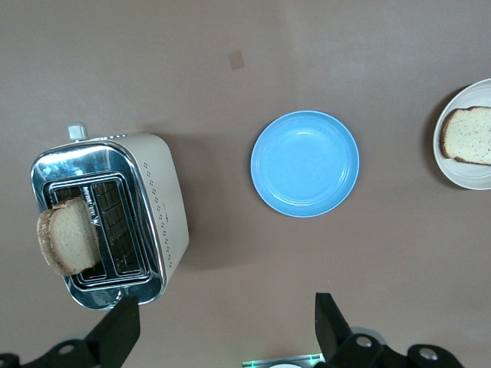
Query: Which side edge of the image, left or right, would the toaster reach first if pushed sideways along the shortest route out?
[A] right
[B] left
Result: [B] left
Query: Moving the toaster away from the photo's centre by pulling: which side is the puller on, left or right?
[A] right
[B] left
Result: [B] left
